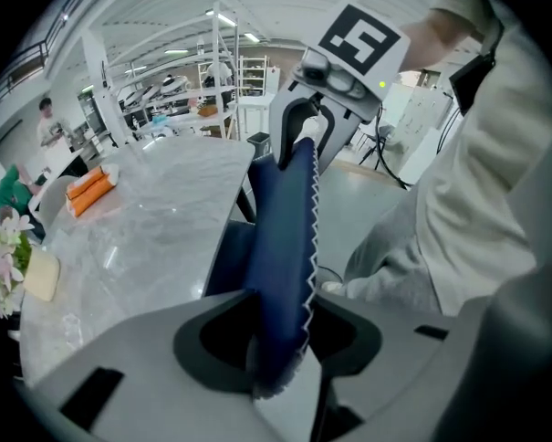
Q1. Distance, the marble table near 163,235 to pixel 399,194, in millimeters? Tell me briefly.
A1. Close to 2371 millimeters.

Q2. How far into the scene is the marble table near 163,235, counting from the camera, in millimeters? Tell me briefly.
A2. About 172 millimeters.

Q3. Depth to pixel 253,131, please. Report lengths in millimeters. Tell me briefly.
A3. 2830 millimeters, roughly.

Q4. Distance between pixel 170,137 and pixel 253,131 please
Report lengths in millimeters. Tell me briefly.
A4. approx 3046 millimeters

